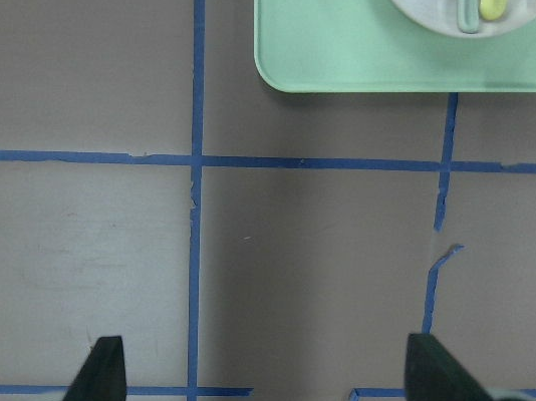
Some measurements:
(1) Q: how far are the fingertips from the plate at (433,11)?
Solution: 0.388 m.
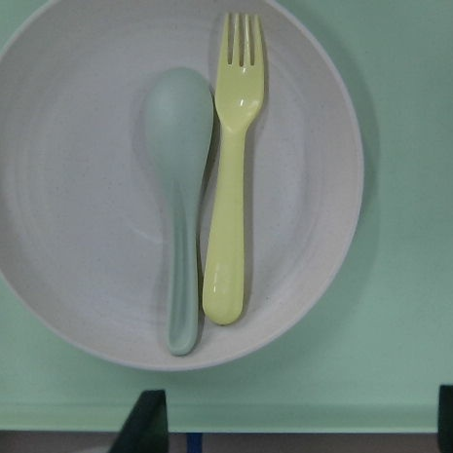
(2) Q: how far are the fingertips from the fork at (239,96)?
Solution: 0.152 m.
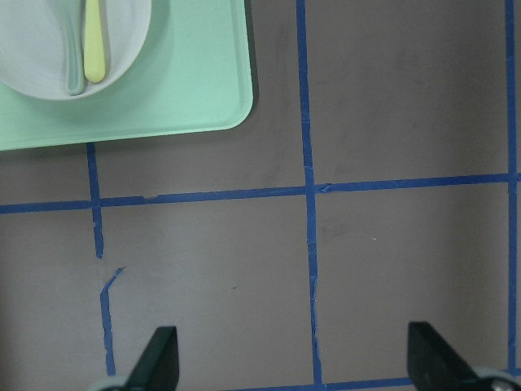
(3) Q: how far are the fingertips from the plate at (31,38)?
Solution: 0.431 m.
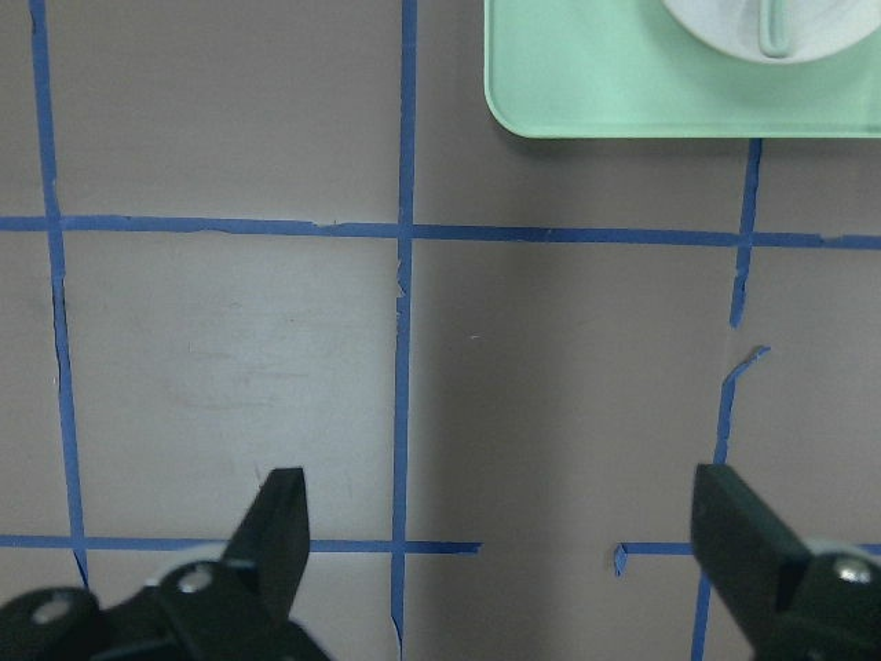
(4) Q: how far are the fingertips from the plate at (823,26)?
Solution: 0.415 m.
